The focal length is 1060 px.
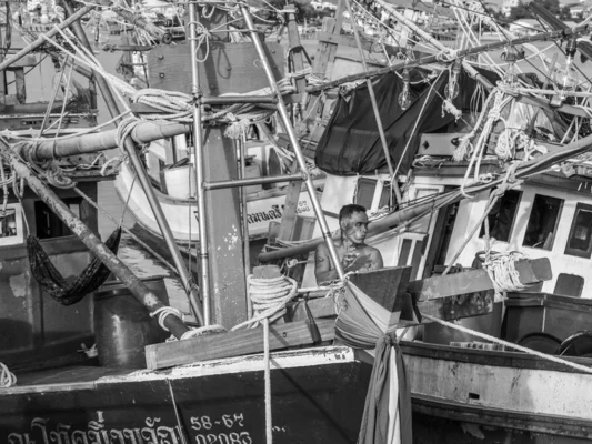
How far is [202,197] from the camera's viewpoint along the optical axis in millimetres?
7539

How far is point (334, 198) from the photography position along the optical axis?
14550 mm

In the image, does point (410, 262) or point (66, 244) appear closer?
point (66, 244)

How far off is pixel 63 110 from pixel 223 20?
2.29 metres

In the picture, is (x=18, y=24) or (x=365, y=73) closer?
(x=18, y=24)

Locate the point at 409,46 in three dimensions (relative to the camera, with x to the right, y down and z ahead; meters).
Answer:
(1.75, -2.72, 16.33)

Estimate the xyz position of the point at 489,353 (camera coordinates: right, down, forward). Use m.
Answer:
(1.68, 1.15, 9.21)

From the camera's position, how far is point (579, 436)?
874 centimetres

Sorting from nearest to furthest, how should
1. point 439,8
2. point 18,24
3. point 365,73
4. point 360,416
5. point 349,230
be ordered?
point 360,416, point 349,230, point 18,24, point 365,73, point 439,8

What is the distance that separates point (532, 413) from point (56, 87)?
5.17 metres

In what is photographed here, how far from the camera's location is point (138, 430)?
24.9 ft

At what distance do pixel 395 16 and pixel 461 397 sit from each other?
472 centimetres

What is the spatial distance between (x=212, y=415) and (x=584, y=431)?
10.9 feet

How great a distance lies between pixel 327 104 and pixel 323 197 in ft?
25.8

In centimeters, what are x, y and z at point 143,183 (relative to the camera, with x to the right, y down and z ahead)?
(-121, -31, 846)

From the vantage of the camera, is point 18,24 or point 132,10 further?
point 18,24

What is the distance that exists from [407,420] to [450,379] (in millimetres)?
3117

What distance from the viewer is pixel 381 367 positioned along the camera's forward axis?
6.56 metres

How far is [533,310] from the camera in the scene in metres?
10.6

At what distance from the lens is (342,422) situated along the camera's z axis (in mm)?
6946

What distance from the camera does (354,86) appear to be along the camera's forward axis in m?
15.3

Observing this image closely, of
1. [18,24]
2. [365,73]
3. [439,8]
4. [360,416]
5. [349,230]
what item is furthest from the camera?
[439,8]

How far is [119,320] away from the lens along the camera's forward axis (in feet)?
29.5
